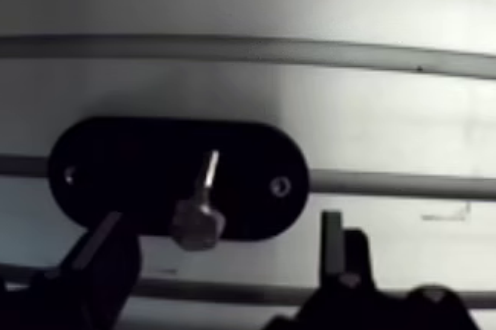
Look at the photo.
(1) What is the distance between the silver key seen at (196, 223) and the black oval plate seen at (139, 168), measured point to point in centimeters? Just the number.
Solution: 5.1
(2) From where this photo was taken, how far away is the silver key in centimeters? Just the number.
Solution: 17.8
